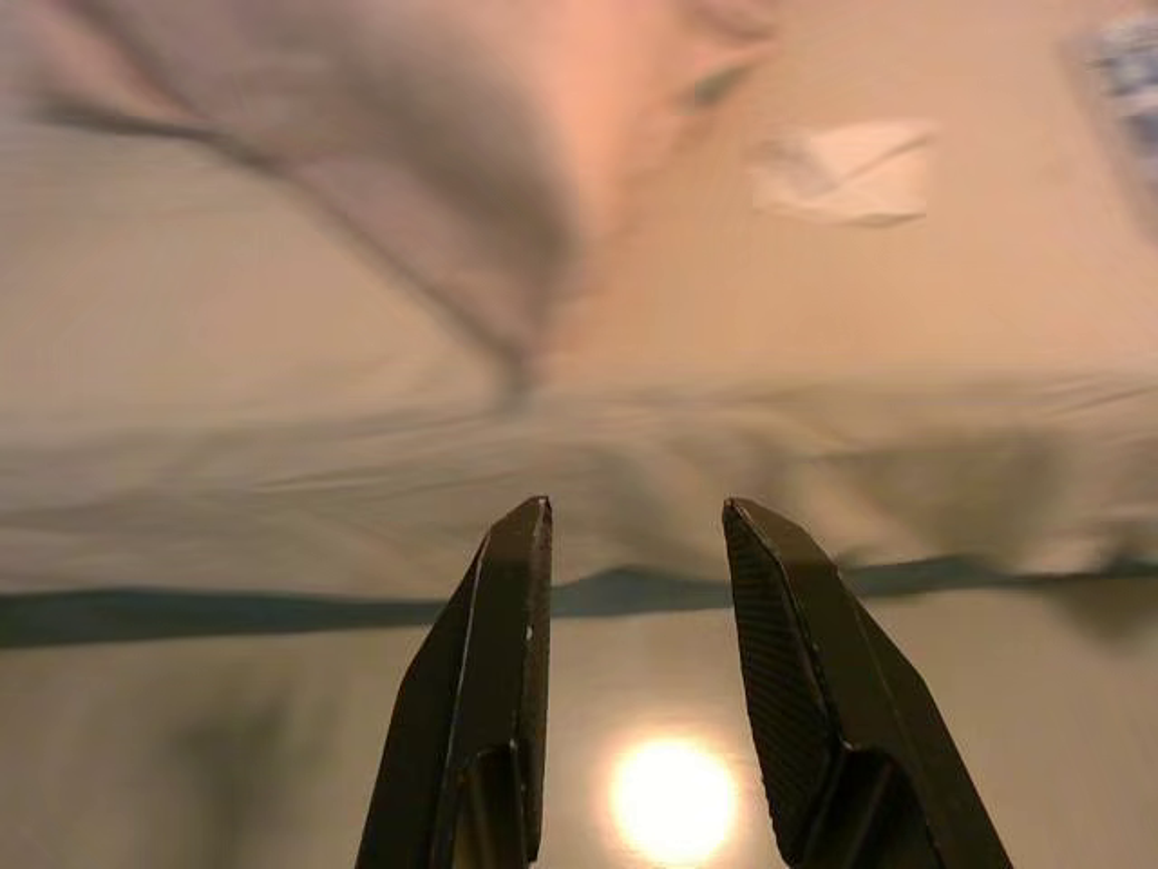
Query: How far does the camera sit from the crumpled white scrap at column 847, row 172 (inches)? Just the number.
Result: 17.5
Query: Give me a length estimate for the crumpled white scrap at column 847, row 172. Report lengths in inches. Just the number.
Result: 4.4
